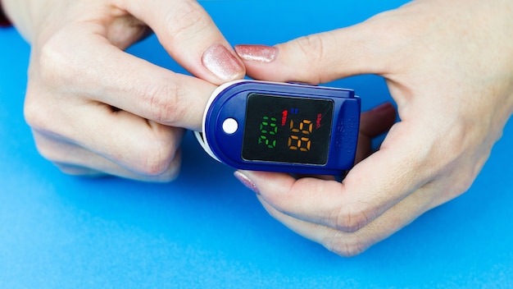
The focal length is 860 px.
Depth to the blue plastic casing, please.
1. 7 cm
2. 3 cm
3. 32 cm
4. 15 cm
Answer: 3. 32 cm
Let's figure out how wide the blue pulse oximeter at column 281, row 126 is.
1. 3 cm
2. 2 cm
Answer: 1. 3 cm
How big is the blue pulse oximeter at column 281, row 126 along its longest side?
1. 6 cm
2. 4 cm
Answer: 1. 6 cm
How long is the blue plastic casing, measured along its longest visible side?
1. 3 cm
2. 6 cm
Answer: 2. 6 cm
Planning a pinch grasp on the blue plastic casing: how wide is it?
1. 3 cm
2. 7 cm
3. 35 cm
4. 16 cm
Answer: 1. 3 cm
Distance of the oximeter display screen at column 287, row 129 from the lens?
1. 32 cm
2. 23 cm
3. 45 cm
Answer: 1. 32 cm
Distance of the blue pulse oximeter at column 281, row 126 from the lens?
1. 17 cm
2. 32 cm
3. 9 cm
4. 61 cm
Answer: 2. 32 cm
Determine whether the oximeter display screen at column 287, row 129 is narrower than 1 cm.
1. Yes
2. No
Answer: 2. No
